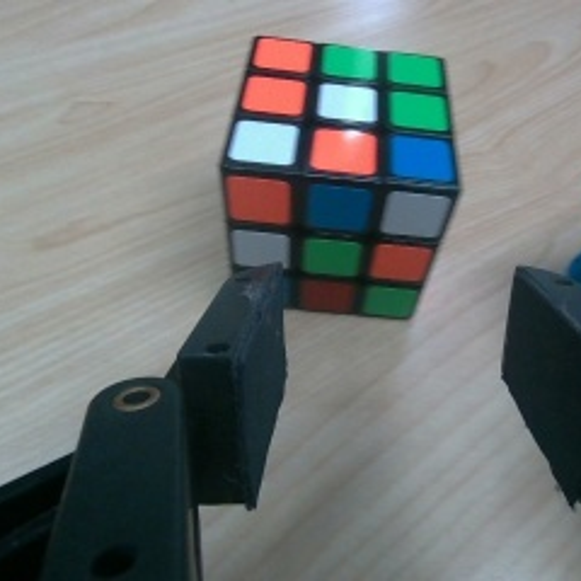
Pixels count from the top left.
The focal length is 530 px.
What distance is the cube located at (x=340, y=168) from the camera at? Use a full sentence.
The distance from the camera to the cube located at (x=340, y=168) is 12.0 centimeters.
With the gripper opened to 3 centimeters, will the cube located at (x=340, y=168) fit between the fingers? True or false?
False.
